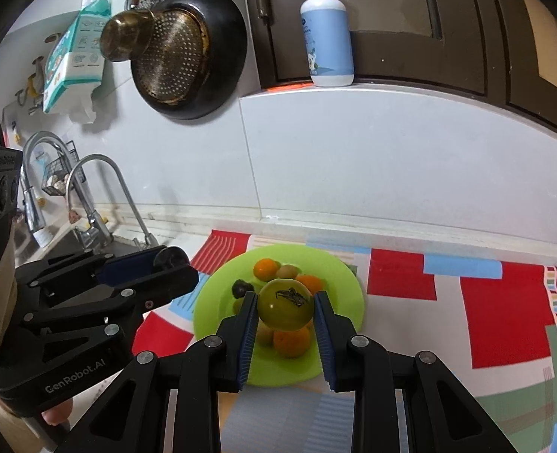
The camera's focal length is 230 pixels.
Question: the surface at x=446, y=281 or the surface at x=246, y=250 nearer to camera
Answer: Of the two, the surface at x=446, y=281 and the surface at x=246, y=250, the one nearest the camera is the surface at x=446, y=281.

Question: i need the depth for the surface at x=442, y=318
(Unit: cm)
Answer: From the viewpoint of this photo, the surface at x=442, y=318 is 22.4 centimeters away.

Question: Report the depth value at the surface at x=451, y=223. (Unit: cm)
Answer: Measured from the camera, the surface at x=451, y=223 is 27.3 centimeters away.

Question: What's the distance from my viewpoint to the surface at x=251, y=176? (Unit: cm)
Answer: The picture puts the surface at x=251, y=176 at a depth of 35.7 centimeters.

Question: Along the viewing direction, how far away is the surface at x=432, y=357? (Unit: cm)
Answer: Looking through the camera, the surface at x=432, y=357 is about 5.8 centimeters away.

Question: How far into the scene is the surface at x=453, y=266, counting from the camera? (Unit: cm)
Answer: Looking through the camera, the surface at x=453, y=266 is about 27.3 centimeters away.

